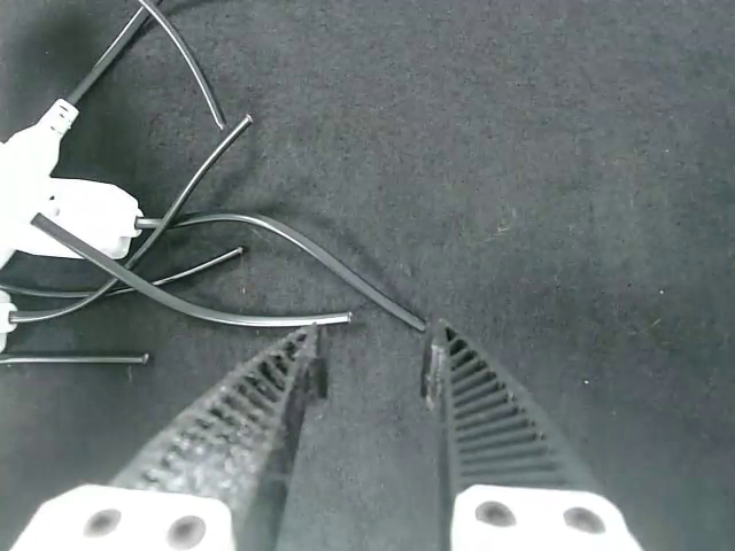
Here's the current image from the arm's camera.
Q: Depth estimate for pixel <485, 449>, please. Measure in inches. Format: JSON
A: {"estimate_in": 3.6}
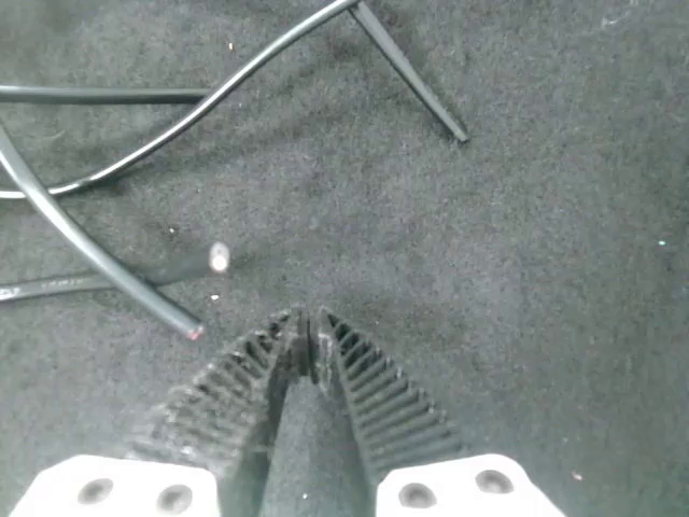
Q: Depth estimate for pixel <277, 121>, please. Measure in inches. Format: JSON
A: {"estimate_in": 5.6}
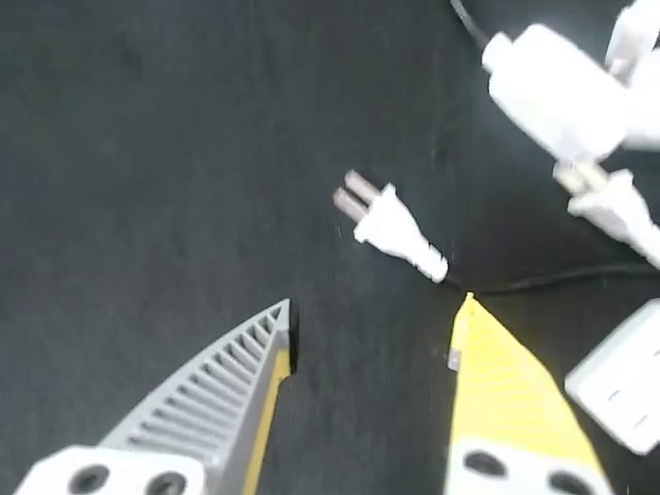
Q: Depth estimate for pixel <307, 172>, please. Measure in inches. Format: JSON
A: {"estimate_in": 7.8}
